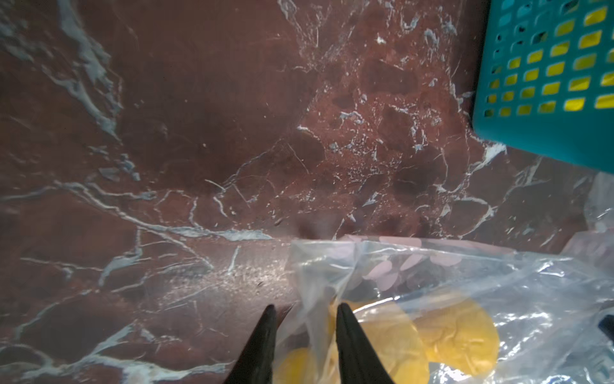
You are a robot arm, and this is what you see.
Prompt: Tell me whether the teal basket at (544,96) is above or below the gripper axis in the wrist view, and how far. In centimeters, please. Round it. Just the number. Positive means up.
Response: +8

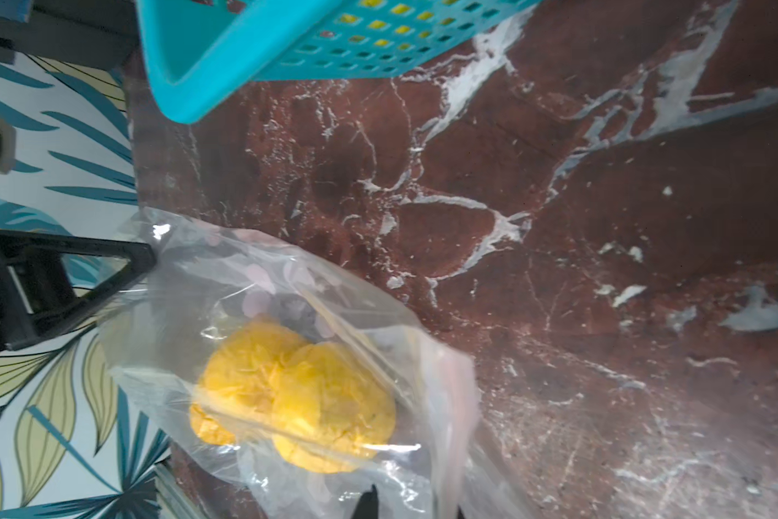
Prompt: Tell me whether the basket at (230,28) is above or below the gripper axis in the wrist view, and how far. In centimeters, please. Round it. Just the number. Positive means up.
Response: +10

